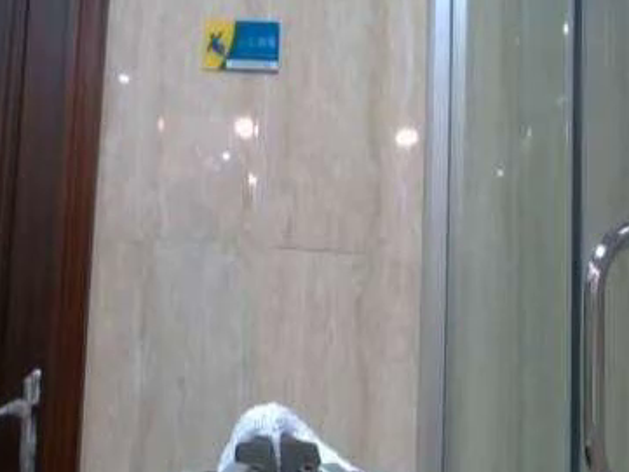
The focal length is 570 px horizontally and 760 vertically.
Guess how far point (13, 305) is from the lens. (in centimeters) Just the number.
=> 88.8
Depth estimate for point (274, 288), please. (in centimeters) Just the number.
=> 82.0
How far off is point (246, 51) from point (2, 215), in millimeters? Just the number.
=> 464
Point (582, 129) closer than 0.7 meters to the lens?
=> Yes.
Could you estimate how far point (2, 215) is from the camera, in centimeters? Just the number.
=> 90.6
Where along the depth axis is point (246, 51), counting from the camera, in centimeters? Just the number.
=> 86.2
